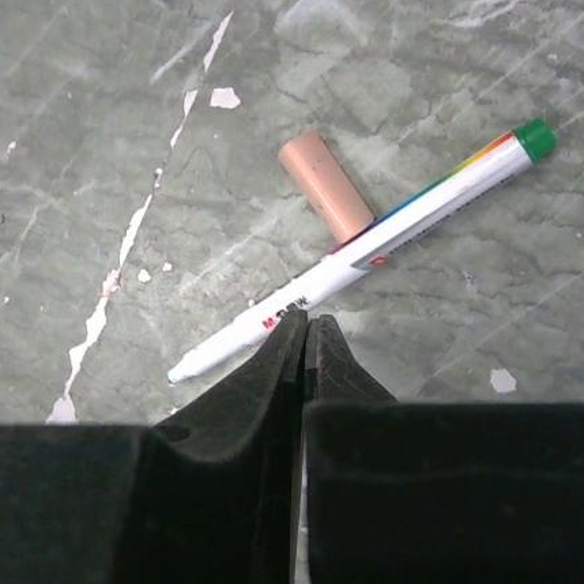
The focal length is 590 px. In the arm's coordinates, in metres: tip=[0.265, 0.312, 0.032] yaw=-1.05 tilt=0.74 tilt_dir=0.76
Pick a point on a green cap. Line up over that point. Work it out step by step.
Green cap: at (537, 138)
Going straight down, the gripper lands at: (332, 306)
Gap right in the image ~ 0.053 m
Gap up in the image ~ 0.047 m
Image right, in the arm's axes = (cos(yaw), sin(yaw)) = (cos(-1.05), sin(-1.05)) = (0.498, -0.867)
Image up, in the arm's axes = (-sin(yaw), cos(yaw)) = (0.867, 0.498)
Move = gap right * image right + gap up * image up = 0.053 * (0.498, -0.867) + 0.047 * (0.867, 0.498) = (0.067, -0.023) m
New position = tip + move = (0.265, 0.312) + (0.067, -0.023) = (0.332, 0.289) m
Length of the move = sqrt(0.067**2 + (-0.023)**2) = 0.071 m
Already lined up (within 0.02 m)? 0.071 >= 0.02, so no
